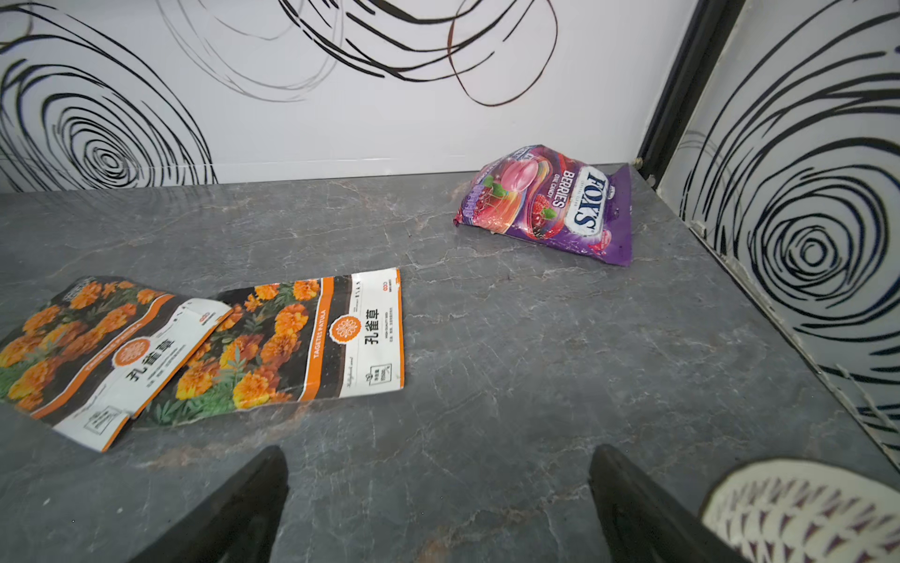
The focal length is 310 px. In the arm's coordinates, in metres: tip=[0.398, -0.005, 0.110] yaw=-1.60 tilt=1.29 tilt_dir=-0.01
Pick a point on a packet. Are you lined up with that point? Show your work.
Packet: pixel (542, 198)
Where the gripper would land if lowered vertically: (453, 537)
Offset right in the image ≈ 0.096 m
Offset up in the image ≈ 0.247 m
Image right, in the arm's axes = (cos(yaw), sin(yaw)) = (cos(-1.60), sin(-1.60)) = (-0.029, -1.000)
Image up, in the arm's axes = (-sin(yaw), cos(yaw)) = (1.000, -0.029)
Move = offset right × image right + offset up × image up = 0.096 × (-0.029, -1.000) + 0.247 × (1.000, -0.029) = (0.244, -0.103) m
Target = tip + move = (0.398, -0.005) + (0.244, -0.103) = (0.642, -0.108) m
Distance to move = √(0.244² + (-0.103)²) = 0.265 m
Lined up (within 0.02 m)? 0.265 ≥ 0.02, so no
